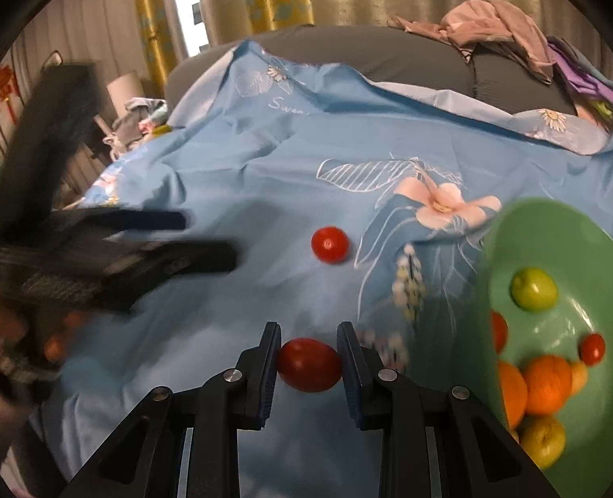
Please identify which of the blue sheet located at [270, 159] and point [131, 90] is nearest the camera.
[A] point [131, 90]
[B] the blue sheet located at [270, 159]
[B] the blue sheet located at [270, 159]
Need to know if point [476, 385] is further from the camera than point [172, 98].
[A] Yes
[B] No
[B] No
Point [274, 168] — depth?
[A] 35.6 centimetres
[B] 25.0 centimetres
[B] 25.0 centimetres
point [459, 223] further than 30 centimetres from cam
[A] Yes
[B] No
[B] No
